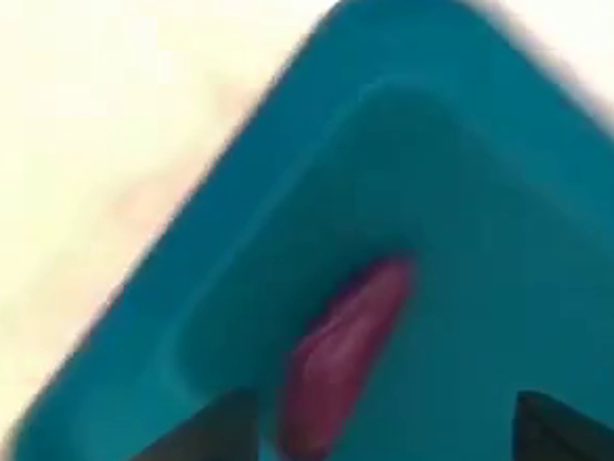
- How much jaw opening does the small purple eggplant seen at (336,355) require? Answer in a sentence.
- The small purple eggplant seen at (336,355) is roughly 1.9cm across.
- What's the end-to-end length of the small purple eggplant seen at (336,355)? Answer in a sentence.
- Tip to tip, the small purple eggplant seen at (336,355) measures about 6.0cm.
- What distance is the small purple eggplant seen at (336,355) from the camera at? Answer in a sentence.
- The distance from the camera to the small purple eggplant seen at (336,355) is 17.5cm.
